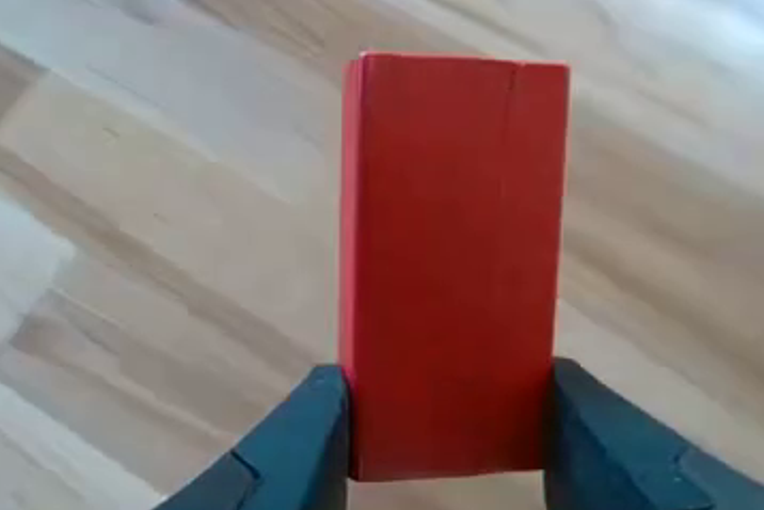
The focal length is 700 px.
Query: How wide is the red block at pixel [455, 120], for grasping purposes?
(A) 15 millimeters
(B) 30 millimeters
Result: (B) 30 millimeters
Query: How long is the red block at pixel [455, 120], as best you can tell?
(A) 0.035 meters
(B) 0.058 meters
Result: (B) 0.058 meters
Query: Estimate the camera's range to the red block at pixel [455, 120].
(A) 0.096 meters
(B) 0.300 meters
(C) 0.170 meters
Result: (A) 0.096 meters
